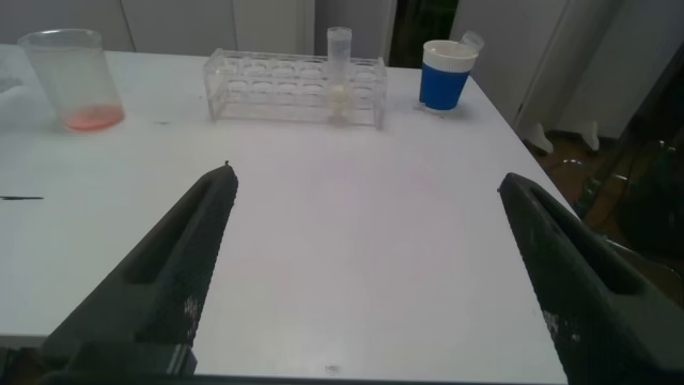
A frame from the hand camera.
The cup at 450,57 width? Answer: Roughly 6.5 cm.
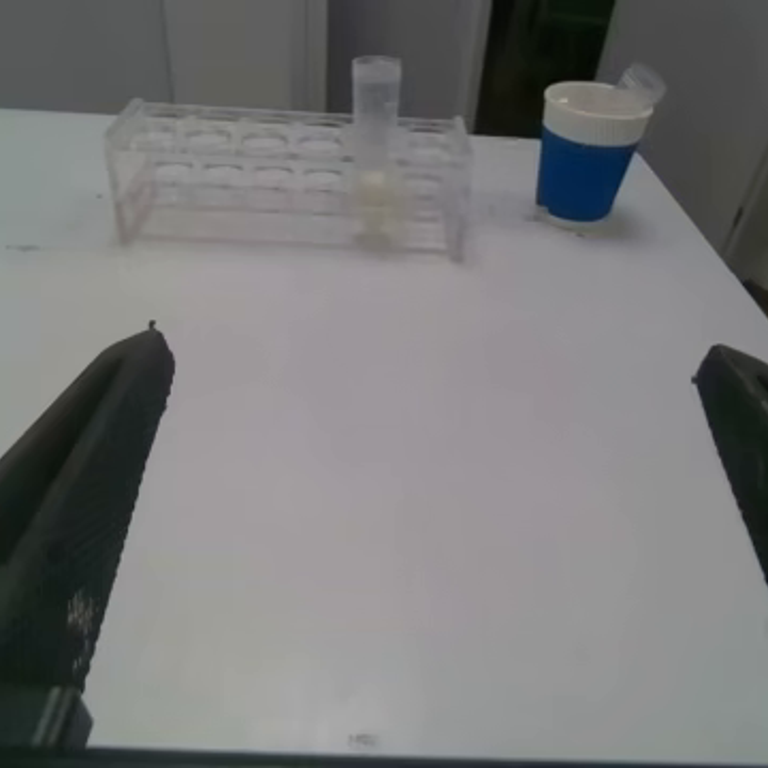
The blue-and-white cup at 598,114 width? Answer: Roughly 6.6 cm.
